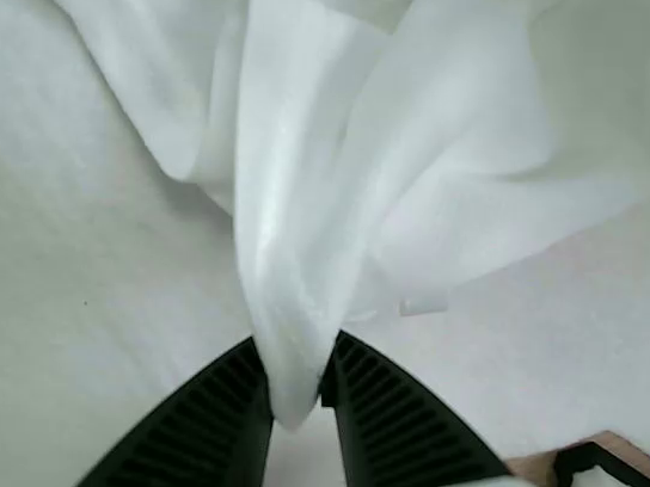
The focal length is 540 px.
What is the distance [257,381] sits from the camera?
0.365 feet

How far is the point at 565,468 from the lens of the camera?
19.4cm

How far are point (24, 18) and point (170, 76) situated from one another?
4.2cm

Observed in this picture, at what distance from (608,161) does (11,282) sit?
0.190 m

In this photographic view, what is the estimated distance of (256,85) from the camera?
14.4 centimetres

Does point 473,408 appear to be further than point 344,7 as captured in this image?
Yes

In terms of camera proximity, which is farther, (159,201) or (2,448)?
(2,448)

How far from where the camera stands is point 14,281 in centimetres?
18.0

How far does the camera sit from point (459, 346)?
7.06 inches

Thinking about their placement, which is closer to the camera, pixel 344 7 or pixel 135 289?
pixel 344 7

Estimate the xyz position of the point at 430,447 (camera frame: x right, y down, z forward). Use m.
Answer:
(0.018, 0.034, 0.089)

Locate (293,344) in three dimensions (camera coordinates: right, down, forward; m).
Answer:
(-0.008, 0.024, 0.127)

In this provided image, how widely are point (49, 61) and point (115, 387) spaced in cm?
10.8

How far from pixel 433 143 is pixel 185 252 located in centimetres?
8.3

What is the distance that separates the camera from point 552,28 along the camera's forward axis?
0.478 ft

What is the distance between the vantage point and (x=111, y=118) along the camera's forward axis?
0.525 ft

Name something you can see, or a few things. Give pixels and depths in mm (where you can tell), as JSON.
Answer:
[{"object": "white bench", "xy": [61, 285], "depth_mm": 179}, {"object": "white shirt", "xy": [347, 176]}]

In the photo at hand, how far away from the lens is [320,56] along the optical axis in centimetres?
14.4
